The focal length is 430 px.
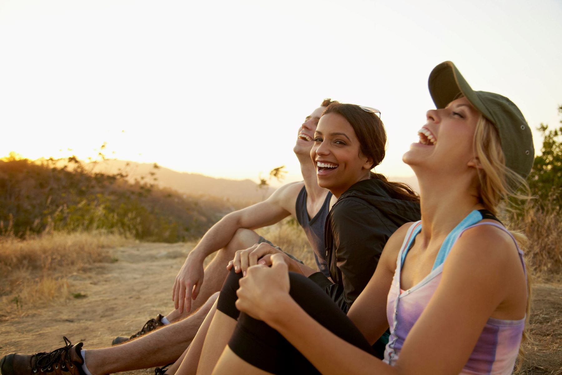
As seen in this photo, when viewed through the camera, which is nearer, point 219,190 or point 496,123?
point 496,123

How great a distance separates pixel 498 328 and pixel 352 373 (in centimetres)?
45

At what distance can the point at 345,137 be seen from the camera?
2.43 m

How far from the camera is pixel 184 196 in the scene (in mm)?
21828

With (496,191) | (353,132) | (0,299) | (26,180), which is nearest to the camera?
(496,191)

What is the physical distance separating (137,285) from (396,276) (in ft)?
14.4

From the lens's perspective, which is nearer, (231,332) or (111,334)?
(231,332)

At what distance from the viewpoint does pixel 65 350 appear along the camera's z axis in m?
2.28

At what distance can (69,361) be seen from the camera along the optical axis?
7.33 feet

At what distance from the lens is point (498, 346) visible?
4.12ft

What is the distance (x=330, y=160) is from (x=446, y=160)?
1.07 m

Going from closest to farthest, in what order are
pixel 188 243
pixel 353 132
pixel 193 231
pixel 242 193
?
pixel 353 132 → pixel 188 243 → pixel 193 231 → pixel 242 193

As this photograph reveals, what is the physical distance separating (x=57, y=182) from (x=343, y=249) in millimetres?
9782

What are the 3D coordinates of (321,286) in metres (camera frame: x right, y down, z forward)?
(0.20, 0.49, 2.11)

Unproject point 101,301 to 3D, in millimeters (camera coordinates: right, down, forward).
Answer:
(-1903, 1209, 4531)

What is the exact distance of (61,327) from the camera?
12.1 ft

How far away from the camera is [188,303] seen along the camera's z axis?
2701mm

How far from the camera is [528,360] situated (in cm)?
242

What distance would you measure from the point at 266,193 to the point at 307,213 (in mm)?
5044

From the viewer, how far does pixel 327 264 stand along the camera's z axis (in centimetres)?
243

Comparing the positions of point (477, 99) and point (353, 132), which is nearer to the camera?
point (477, 99)

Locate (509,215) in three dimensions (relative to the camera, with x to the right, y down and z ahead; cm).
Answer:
(326, 40, 609)

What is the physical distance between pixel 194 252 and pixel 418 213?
1510 mm
